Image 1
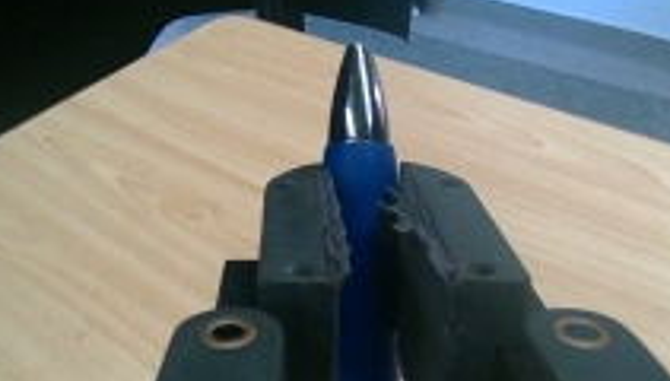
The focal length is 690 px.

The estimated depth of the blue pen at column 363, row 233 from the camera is 10 cm.
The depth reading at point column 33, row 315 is 32 cm.
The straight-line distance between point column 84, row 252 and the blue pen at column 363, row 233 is 29 cm.
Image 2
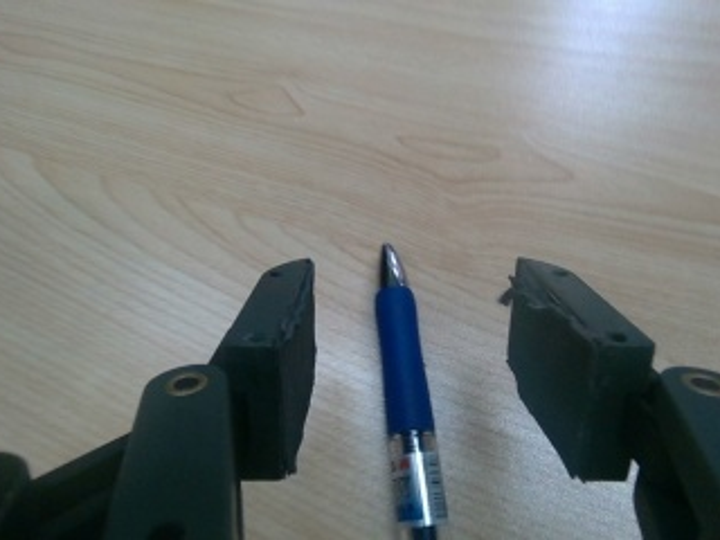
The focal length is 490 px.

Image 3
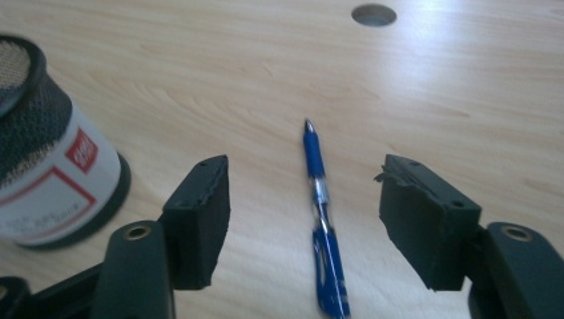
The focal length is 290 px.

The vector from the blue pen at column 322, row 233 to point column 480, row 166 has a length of 13 cm.
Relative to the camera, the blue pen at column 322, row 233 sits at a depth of 18 cm.
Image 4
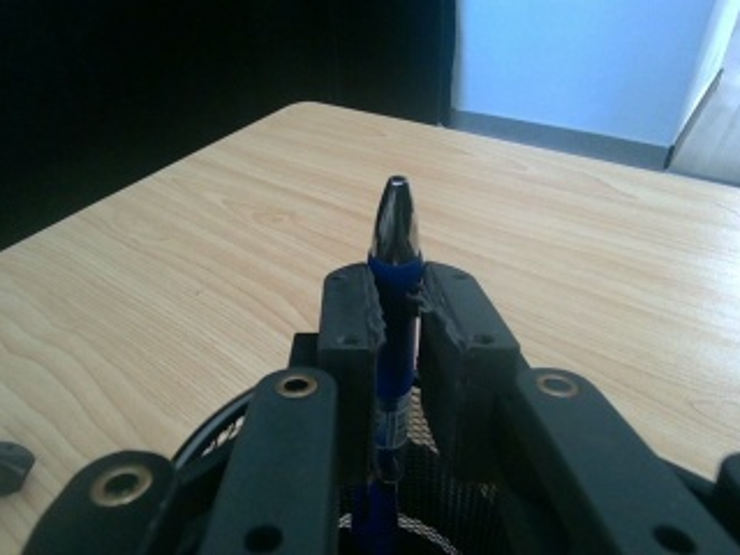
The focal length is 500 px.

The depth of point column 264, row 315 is 30 cm.
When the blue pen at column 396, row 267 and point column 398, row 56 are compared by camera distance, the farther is point column 398, row 56.
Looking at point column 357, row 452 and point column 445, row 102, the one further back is point column 445, row 102.
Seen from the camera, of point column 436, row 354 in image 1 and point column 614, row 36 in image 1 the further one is point column 614, row 36 in image 1.
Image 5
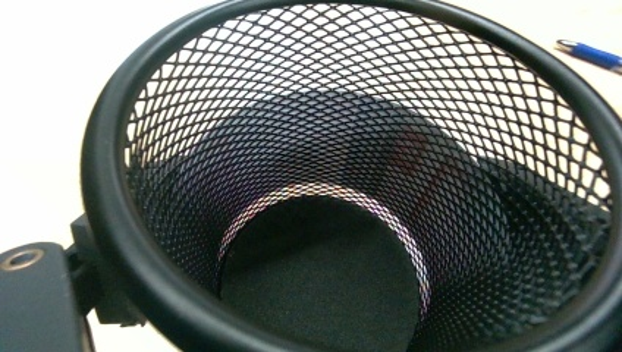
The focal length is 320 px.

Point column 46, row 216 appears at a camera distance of 18 cm.
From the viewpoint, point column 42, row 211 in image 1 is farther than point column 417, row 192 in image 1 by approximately 28 cm.
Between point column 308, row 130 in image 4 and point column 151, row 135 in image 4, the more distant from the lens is point column 151, row 135 in image 4.
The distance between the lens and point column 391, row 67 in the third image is 27 cm.
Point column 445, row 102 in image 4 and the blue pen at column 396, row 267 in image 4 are 187 cm apart.
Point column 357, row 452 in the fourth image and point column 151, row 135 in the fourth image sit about 118 cm from each other.
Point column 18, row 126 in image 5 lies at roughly 22 cm from the camera.
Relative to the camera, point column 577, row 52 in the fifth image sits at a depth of 31 cm.
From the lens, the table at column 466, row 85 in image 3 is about 25 cm away.
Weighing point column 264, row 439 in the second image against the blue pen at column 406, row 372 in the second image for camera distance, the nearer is point column 264, row 439 in the second image.
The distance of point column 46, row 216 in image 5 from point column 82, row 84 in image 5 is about 12 cm.
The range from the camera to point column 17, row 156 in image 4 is 91 cm.
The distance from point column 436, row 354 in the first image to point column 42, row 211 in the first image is 35 cm.
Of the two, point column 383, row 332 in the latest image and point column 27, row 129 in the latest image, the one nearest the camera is point column 383, row 332 in the latest image.
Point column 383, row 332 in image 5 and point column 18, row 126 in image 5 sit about 26 cm from each other.
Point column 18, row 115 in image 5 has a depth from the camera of 22 cm.
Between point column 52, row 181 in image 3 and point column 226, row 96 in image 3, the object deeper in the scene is point column 226, row 96 in image 3.
